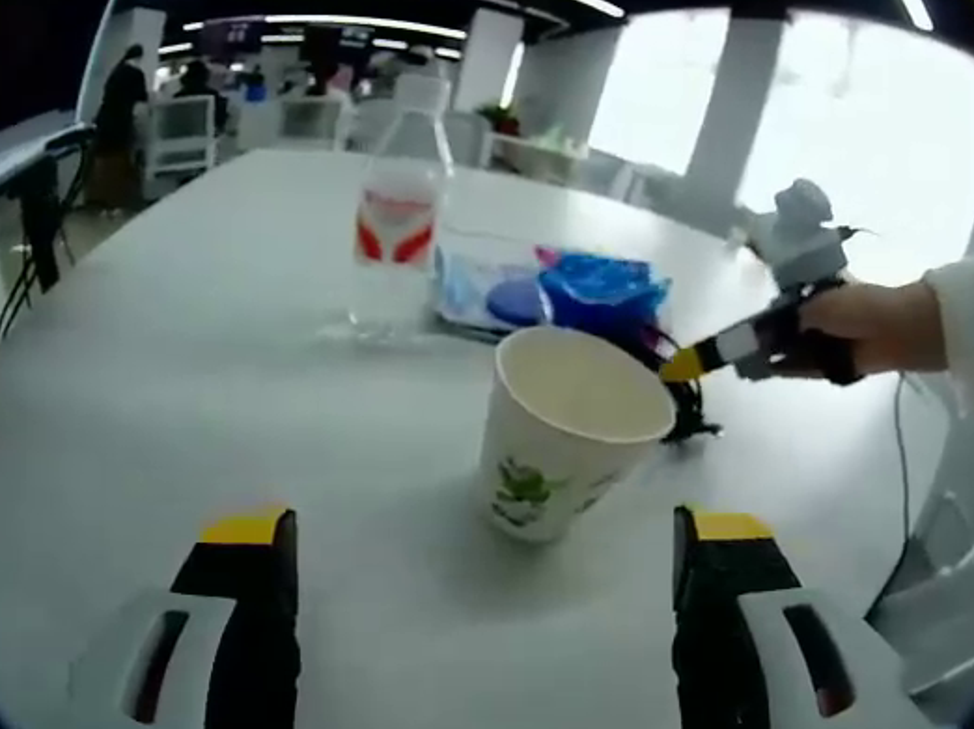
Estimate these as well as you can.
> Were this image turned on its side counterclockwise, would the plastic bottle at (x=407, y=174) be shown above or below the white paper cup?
below
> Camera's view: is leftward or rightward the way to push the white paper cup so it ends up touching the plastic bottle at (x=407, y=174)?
leftward
